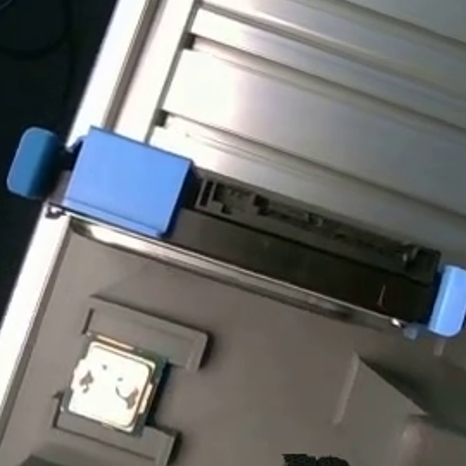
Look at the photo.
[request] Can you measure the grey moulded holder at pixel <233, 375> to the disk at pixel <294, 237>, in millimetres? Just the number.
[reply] 160
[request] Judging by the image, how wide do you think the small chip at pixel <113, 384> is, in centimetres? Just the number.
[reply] 3.6
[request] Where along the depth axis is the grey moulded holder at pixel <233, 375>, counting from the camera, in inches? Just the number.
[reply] 12.3
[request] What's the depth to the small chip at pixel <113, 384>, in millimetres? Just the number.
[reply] 300
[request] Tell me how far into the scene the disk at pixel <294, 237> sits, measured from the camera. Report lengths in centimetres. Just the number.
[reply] 16.9
